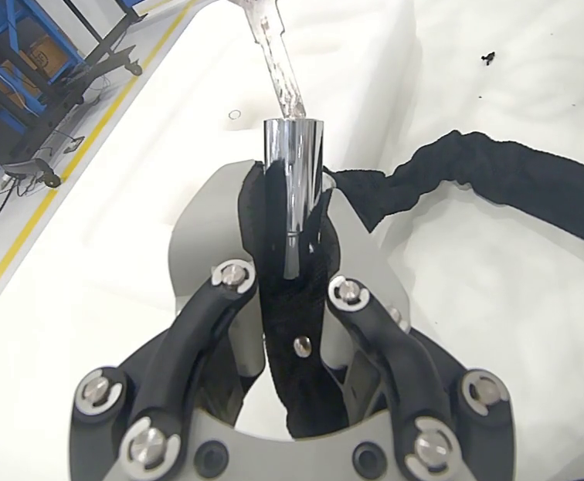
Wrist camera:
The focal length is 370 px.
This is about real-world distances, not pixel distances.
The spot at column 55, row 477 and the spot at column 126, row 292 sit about 108 millimeters from each other.
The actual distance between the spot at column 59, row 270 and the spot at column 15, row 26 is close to 2979 millimeters.
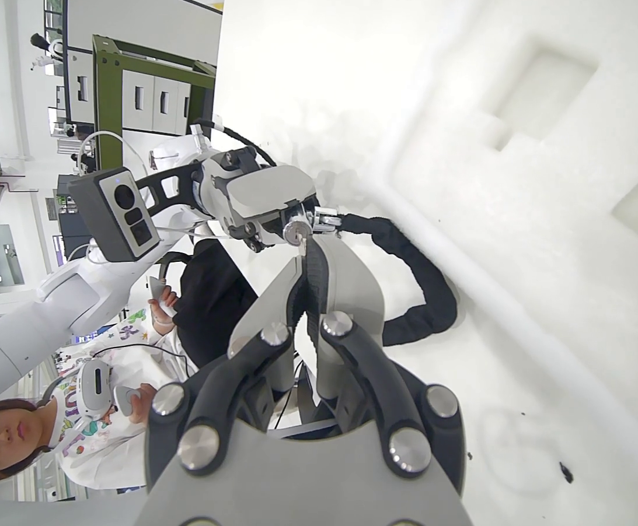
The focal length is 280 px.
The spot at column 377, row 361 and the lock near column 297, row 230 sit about 120 millimeters from each other.
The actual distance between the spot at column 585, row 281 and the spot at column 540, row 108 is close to 98 millimeters.
